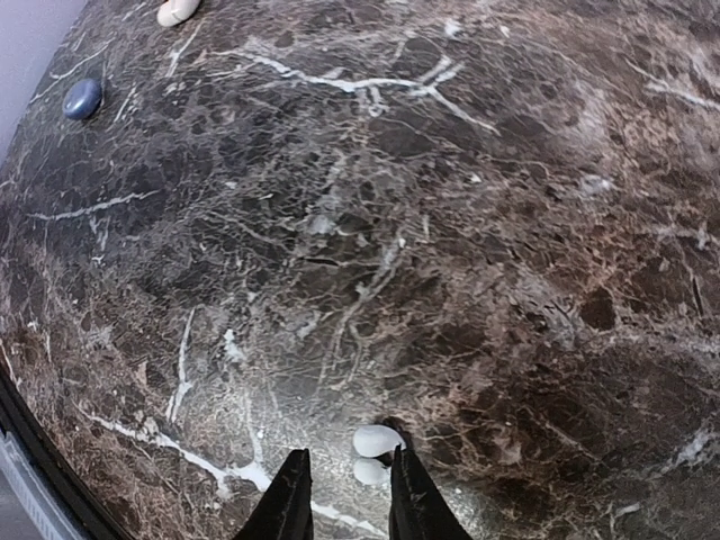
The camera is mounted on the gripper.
From where the picture was taken, pixel [540, 510] is about 0.125 metres away.
A straight line from pixel [353, 466] to pixel [123, 362] would be 0.176 metres long.
Pixel [584, 359] lies at roughly 0.133 metres from the camera.
Between pixel [119, 403] and pixel [644, 331], the more distant from the lens is pixel [119, 403].
Ranking pixel [252, 240] and pixel [353, 466] by depth, the farther comes out as pixel [252, 240].
The Euclidean distance from pixel [252, 240] to pixel [644, 331] measures 0.195 metres.
